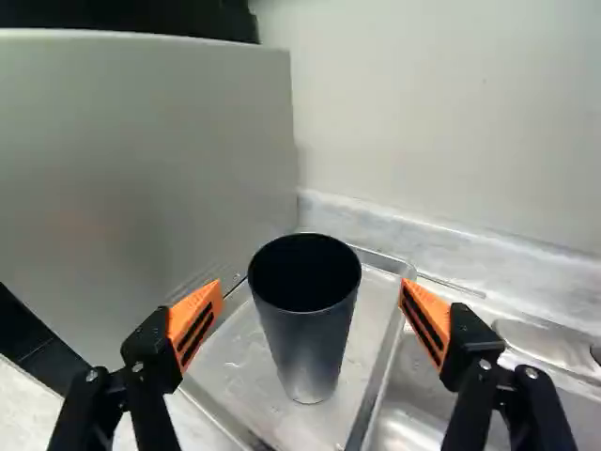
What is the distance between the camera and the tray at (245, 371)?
26.7 centimetres
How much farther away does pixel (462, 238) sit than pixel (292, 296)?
12.1 centimetres
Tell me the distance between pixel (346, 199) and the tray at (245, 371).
32.4 centimetres
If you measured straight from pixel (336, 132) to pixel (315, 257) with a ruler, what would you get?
27.3 centimetres
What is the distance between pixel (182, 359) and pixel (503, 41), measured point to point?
43.1 centimetres
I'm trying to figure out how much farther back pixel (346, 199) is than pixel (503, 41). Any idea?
19.2 centimetres
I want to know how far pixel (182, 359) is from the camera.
12.6 centimetres
